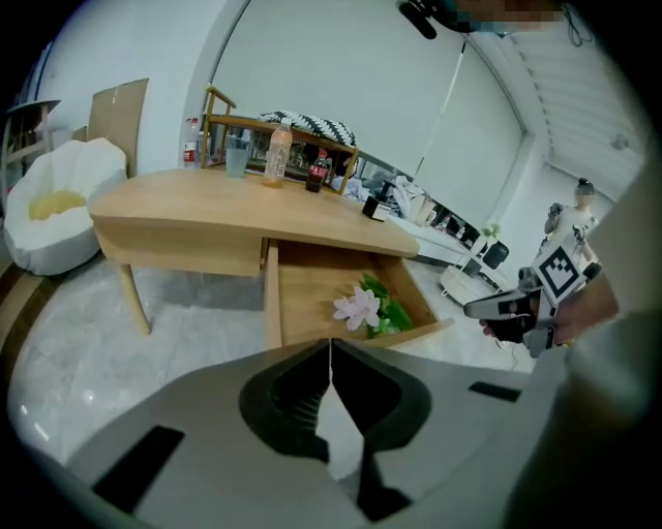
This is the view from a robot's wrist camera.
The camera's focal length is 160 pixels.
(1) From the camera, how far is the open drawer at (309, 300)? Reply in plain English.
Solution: It's roughly 29.6 cm from the lens.
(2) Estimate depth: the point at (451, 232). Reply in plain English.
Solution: That's 189.7 cm.
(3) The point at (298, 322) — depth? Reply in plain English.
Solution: It's 25.5 cm away.
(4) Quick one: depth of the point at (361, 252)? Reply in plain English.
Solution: It's about 49.2 cm away.
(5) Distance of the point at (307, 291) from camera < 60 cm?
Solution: yep
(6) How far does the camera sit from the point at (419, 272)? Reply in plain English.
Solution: Somewhere near 146.3 cm.
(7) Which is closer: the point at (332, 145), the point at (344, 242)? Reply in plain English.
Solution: The point at (344, 242) sits closer.
